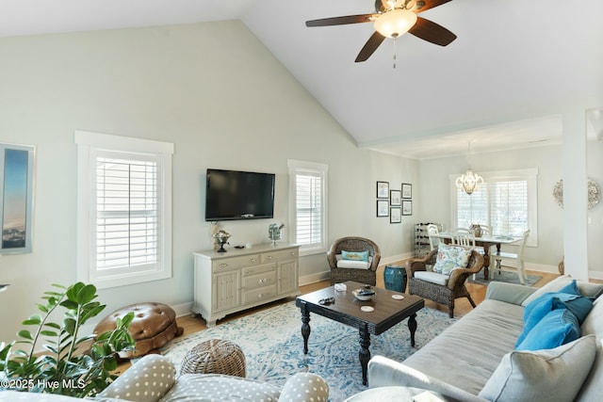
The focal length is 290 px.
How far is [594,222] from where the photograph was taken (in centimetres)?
541

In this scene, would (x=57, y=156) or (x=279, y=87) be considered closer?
(x=57, y=156)

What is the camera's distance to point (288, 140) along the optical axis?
483 cm

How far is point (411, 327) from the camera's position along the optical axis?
9.25 feet

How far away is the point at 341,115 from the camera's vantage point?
5.41 m

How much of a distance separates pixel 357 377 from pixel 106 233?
2928 mm

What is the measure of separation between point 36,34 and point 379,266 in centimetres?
632

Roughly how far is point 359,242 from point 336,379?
289cm

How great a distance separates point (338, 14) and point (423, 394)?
4.00 meters

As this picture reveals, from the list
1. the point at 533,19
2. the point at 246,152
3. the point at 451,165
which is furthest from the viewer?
the point at 451,165

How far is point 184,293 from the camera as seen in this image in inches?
147

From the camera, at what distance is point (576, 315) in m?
1.68

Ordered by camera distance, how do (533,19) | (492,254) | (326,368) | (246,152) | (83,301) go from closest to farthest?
(83,301)
(326,368)
(533,19)
(246,152)
(492,254)

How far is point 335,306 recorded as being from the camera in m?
2.62

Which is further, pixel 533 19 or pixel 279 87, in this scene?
pixel 279 87

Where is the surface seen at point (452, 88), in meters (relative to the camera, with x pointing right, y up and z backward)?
(2.10, 1.57, -3.99)

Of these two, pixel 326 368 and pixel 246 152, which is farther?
pixel 246 152

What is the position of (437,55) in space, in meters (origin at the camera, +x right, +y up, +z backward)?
(1.72, 1.84, -3.63)

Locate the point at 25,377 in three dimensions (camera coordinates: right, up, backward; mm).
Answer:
(-903, -577, -943)

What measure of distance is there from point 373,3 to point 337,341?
376cm

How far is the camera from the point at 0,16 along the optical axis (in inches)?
89.0

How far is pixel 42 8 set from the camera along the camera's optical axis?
2357 millimetres

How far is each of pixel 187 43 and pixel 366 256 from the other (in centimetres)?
402
